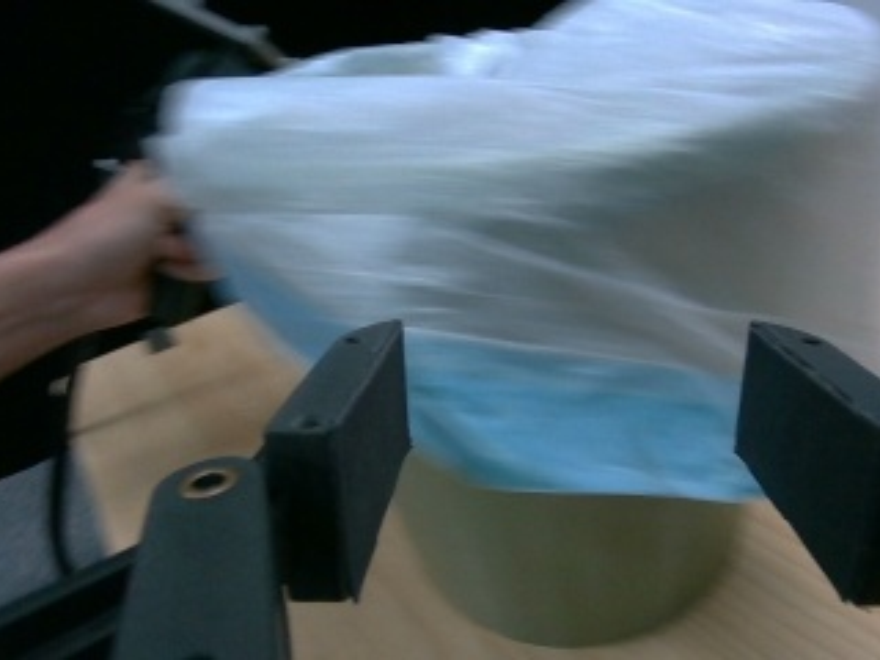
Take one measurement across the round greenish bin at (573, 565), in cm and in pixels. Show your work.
Actual size ≈ 12.4 cm
Edge pixels: (409, 539), (711, 585)
Size in the image = √((711 - 409)² + (585 - 539)²) = 305 px
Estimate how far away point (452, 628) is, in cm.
24.6
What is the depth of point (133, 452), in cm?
38.0
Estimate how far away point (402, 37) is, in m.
1.318
